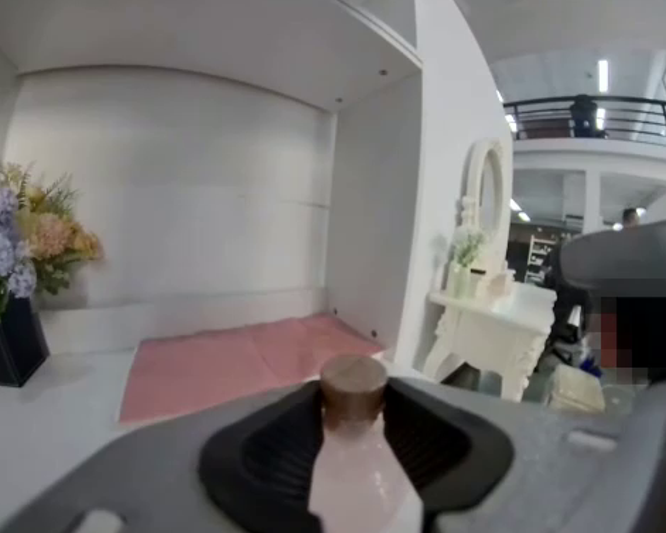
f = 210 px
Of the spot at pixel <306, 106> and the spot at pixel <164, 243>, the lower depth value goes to the spot at pixel <164, 243>.
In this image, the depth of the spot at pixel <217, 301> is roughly 39.0 centimeters.
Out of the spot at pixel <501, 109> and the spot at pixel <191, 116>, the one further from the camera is the spot at pixel <501, 109>.
